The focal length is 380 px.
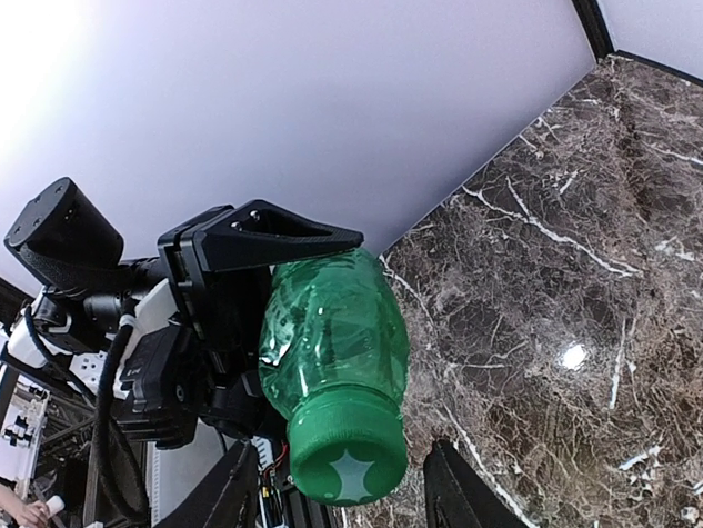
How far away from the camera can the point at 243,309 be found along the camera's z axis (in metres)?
0.213

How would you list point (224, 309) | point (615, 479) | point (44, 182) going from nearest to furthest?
point (224, 309), point (615, 479), point (44, 182)

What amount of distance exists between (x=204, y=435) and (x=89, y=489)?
9.477 feet

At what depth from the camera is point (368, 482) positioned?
0.082 m

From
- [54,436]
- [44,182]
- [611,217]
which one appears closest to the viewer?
[611,217]

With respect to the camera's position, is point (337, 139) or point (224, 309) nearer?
point (224, 309)

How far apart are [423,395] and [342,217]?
0.286m

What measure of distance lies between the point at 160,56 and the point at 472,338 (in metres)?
0.489

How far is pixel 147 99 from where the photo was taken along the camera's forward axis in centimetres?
39.3

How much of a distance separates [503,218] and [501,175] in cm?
7.7

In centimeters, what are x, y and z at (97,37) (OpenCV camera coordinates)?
(-30.0, -27.1, 32.6)

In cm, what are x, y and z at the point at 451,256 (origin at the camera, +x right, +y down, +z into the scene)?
(13.0, -1.0, 48.3)

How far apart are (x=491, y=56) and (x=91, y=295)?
0.557 metres

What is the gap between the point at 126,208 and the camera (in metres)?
0.467

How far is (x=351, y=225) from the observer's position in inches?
22.66

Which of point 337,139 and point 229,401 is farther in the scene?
point 337,139

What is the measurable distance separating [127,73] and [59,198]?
288 mm

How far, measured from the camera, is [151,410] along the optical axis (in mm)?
118

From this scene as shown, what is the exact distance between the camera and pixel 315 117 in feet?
1.536

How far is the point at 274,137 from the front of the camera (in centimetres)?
46.9

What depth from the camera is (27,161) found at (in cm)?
37.6

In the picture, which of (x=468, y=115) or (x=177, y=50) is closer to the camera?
(x=177, y=50)

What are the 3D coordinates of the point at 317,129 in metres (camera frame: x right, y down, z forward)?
(-0.045, -0.177, 0.479)
